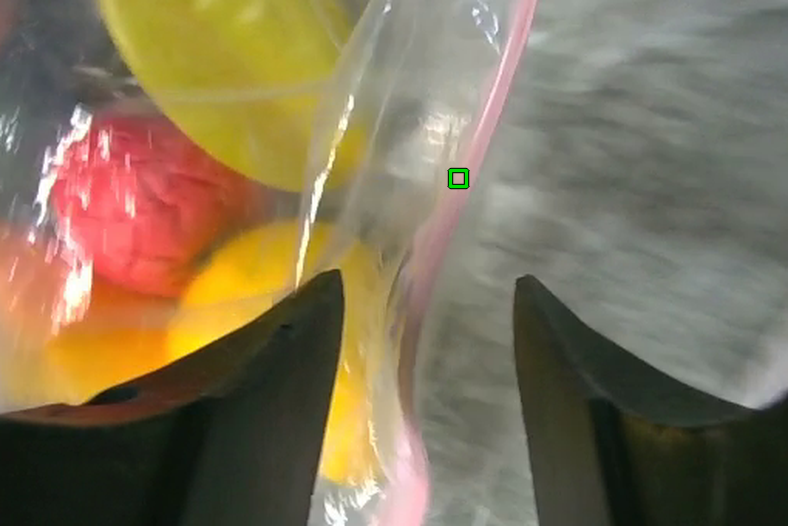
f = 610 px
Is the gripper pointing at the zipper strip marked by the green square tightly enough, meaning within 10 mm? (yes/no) no
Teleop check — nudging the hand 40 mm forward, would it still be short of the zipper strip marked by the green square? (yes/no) yes
